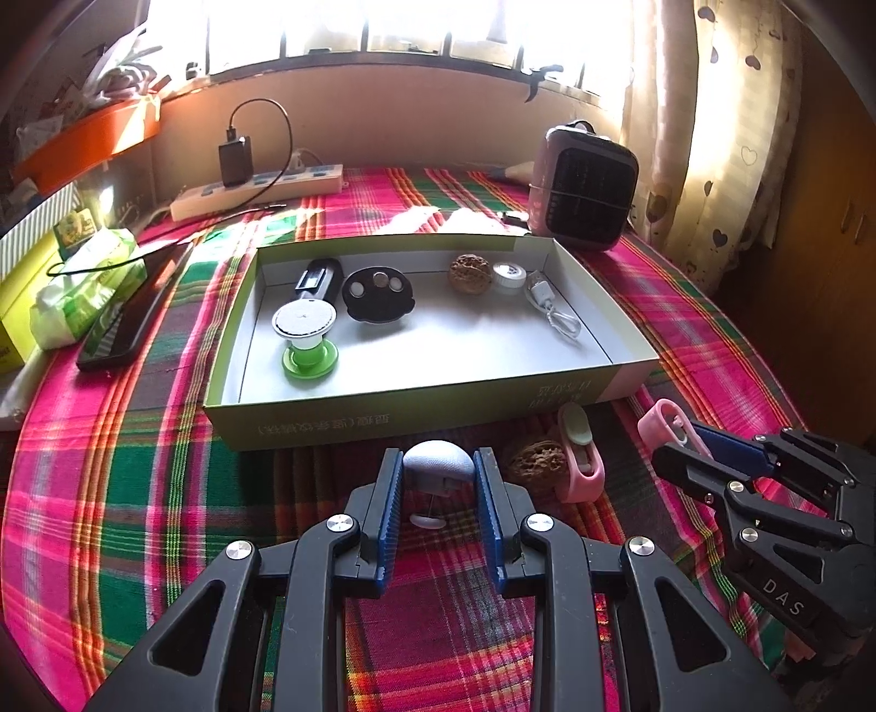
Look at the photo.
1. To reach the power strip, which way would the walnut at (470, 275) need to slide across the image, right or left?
left
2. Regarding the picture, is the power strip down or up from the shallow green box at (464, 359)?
up
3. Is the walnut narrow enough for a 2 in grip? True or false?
true
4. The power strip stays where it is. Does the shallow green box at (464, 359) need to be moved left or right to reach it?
left
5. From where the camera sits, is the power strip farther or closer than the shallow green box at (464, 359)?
farther
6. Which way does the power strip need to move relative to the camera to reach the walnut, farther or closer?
closer
